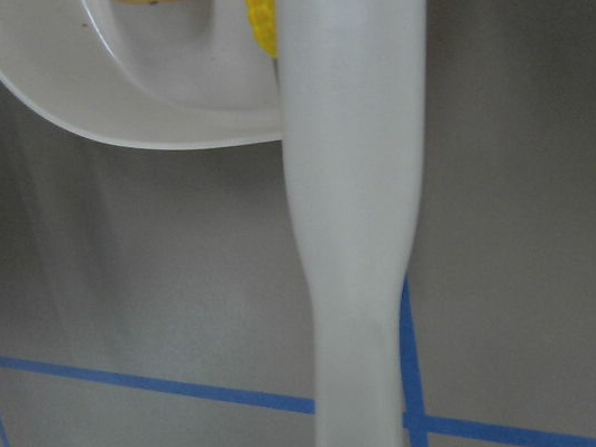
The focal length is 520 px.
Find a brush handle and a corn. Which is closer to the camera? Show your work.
Brush handle: at (350, 15), depth: about 10.3 cm
Corn: at (263, 10), depth: about 18.5 cm
Depths: 10.3 < 18.5
Closer to the camera: brush handle
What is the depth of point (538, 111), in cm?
20.4
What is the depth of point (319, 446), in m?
0.121
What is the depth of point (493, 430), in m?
0.255
